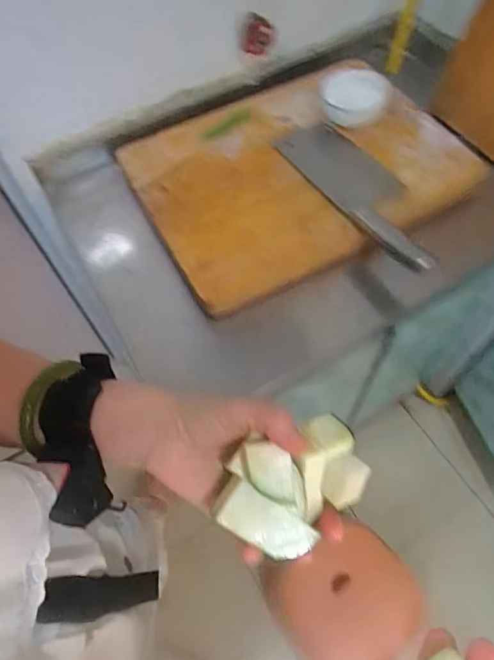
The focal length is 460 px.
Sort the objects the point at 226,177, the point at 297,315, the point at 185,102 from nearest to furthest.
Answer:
the point at 297,315
the point at 226,177
the point at 185,102

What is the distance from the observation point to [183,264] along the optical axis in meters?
0.587

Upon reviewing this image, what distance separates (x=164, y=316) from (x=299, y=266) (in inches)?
7.56

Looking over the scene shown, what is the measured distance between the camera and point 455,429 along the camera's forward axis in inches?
52.29

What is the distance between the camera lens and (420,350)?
928 millimetres

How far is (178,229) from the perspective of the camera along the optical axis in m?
0.611

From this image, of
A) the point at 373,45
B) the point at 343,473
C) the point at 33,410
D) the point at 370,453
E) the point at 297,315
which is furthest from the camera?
the point at 370,453

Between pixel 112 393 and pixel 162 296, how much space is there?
1.091 feet

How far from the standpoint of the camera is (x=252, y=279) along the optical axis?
587 mm

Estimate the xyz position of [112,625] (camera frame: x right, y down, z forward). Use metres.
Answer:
(-0.107, 0.234, 0.367)

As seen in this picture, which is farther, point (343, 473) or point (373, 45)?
point (373, 45)

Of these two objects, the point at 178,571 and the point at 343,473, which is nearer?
the point at 343,473

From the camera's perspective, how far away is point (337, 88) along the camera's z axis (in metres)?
0.781

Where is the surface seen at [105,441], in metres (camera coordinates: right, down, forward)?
(-0.094, 0.074, 0.308)

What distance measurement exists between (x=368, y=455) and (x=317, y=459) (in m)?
1.259

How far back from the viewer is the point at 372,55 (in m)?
0.894

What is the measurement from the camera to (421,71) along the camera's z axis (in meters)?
0.838

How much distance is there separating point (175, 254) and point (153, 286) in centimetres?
6.4

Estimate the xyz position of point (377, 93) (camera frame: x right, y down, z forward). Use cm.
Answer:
(22.3, -40.4, 79.4)

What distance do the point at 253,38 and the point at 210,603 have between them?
1.235m

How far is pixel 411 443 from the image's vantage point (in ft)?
4.573

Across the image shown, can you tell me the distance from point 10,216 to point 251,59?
190.8cm
